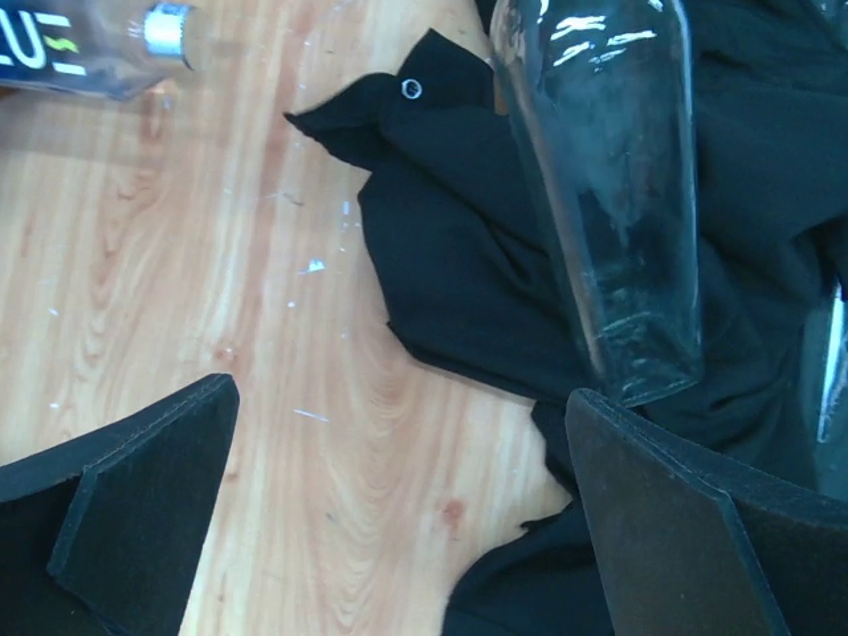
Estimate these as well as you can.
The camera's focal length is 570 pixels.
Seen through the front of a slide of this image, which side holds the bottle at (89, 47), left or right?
left

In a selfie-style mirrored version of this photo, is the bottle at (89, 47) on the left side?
no

